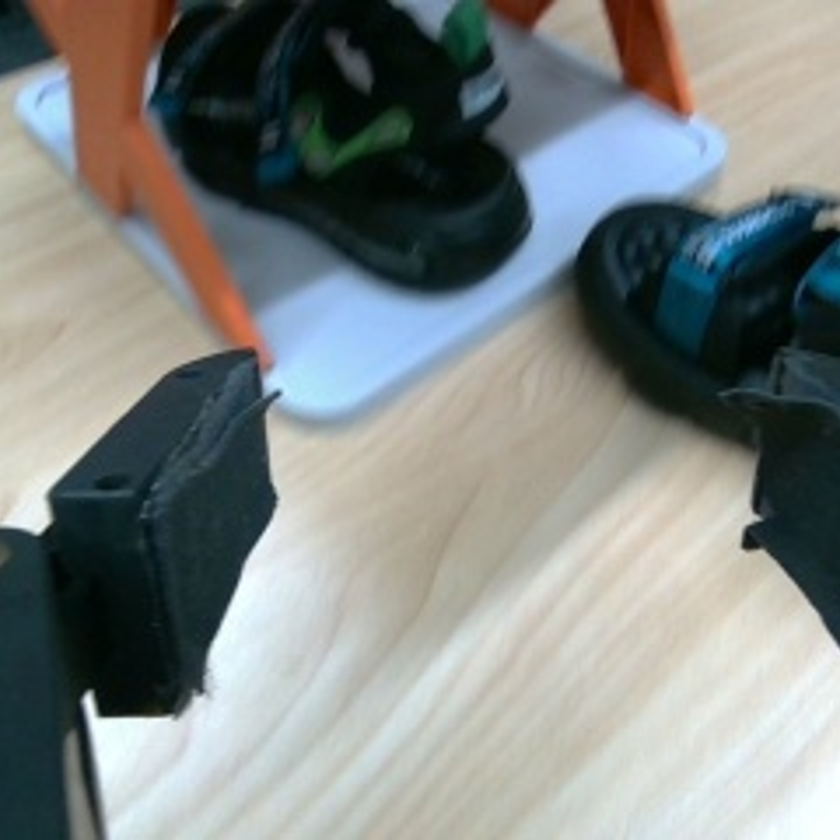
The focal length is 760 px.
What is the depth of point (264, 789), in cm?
20.1
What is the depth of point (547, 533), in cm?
24.7
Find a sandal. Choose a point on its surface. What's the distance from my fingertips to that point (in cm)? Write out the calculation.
Where the fingertips would meet: pixel (531, 463), depth ≈ 11.2 cm
Sandal: pixel (323, 110), depth ≈ 28.0 cm
Ahead = object depth - fingertip depth = 28.0 - 11.2 = 16.8 cm
Right of the fingertips ≈ -6.1 cm
Down from the fingertips ≈ -12.1 cm
Straight-line distance = √(ahead² + right² + down²) = √(16.8² + (-6.1)² + (-12.1)²) = 21.6 cm
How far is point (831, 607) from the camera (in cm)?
9.2
